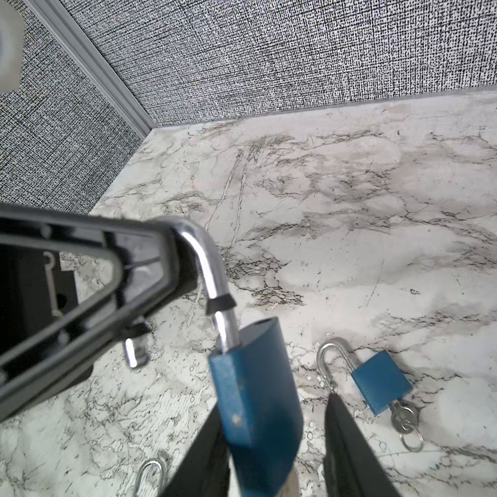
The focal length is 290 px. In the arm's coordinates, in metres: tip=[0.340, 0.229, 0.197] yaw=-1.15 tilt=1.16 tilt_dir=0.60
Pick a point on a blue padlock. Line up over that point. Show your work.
Blue padlock: pixel (260, 400)
Where the gripper would land: (277, 410)
Offset right in the picture ~ 0.005 m, ignoring height (the point only appears left of the landing spot because of the viewpoint)
Offset up in the picture ~ -0.002 m
Picture right, in the arm's axes = (cos(yaw), sin(yaw)) = (cos(-1.15), sin(-1.15)) = (0.408, -0.913)
Picture up, in the arm's axes = (-sin(yaw), cos(yaw)) = (0.913, 0.408)
Move = offset right * picture right + offset up * picture up = 0.005 * (0.408, -0.913) + (-0.002) * (0.913, 0.408) = (0.000, -0.005) m
New position = tip + move = (0.340, 0.229) + (0.000, -0.005) = (0.340, 0.224) m
Length of the move = sqrt(0.000**2 + (-0.005)**2) = 0.005 m
Lined up before the move (within 0.02 m)? 0.005 < 0.02, so yes
